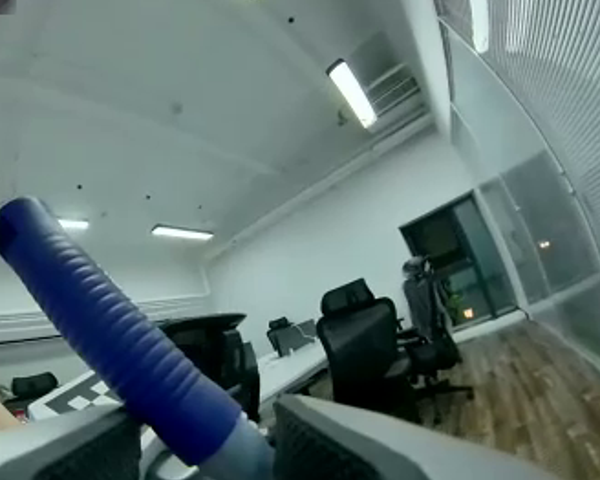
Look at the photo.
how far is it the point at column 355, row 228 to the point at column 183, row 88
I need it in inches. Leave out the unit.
124.2
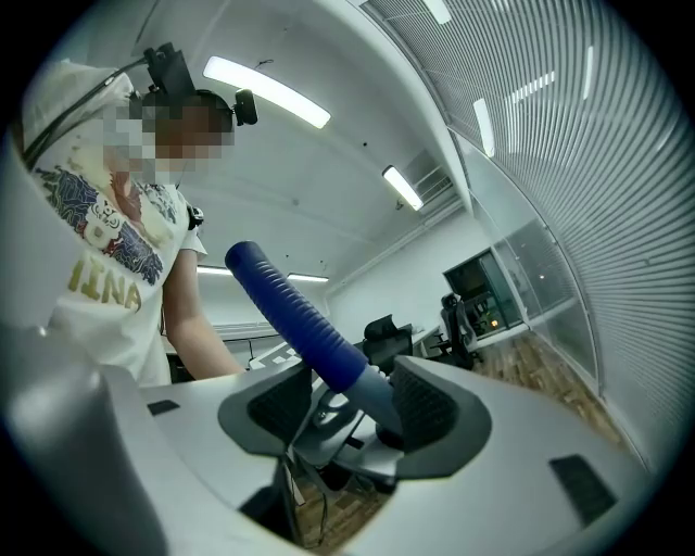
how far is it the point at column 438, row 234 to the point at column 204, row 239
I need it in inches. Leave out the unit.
201.1
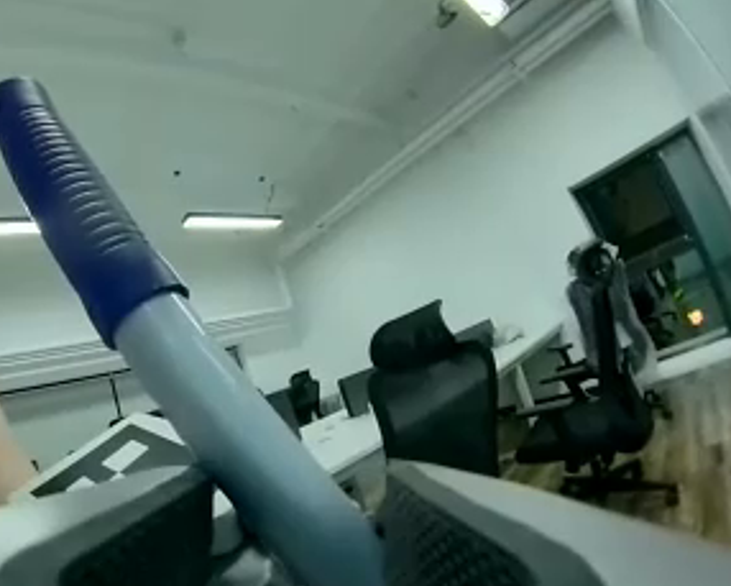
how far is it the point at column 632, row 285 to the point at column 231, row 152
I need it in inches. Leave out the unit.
162.4
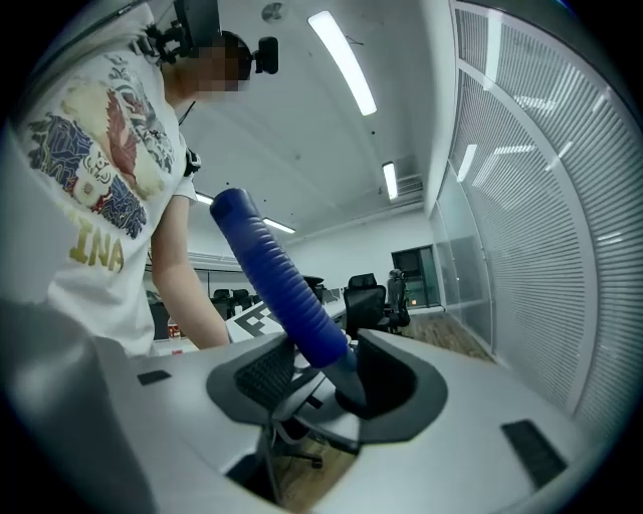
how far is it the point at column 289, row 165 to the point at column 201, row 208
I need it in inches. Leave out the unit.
103.3
